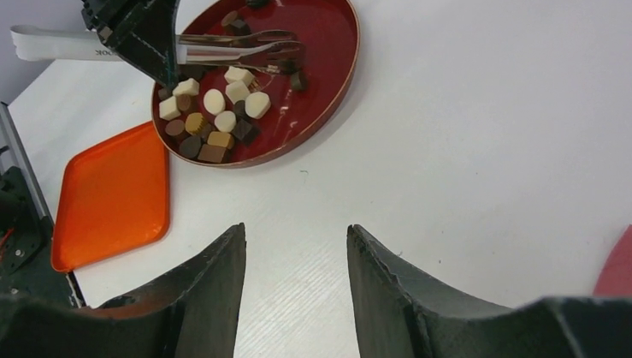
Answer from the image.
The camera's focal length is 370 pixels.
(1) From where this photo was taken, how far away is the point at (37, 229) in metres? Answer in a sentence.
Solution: From the lens, the point at (37, 229) is about 0.512 meters away.
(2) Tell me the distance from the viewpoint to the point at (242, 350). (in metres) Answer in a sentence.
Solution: The camera sees the point at (242, 350) at a depth of 0.354 meters.
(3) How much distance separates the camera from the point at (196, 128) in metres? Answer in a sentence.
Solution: The depth of the point at (196, 128) is 0.468 meters.
